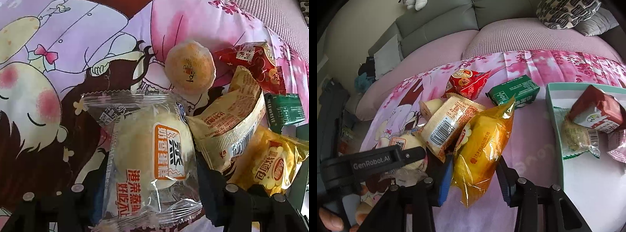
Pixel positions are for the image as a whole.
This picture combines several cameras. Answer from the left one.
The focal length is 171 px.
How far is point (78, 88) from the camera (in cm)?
13.0
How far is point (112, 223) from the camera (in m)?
0.08
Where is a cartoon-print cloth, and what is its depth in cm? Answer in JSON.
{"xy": [42, 59], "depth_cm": 12.3}
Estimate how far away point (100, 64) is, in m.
0.14
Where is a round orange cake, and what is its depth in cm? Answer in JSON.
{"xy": [191, 66], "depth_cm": 13.7}
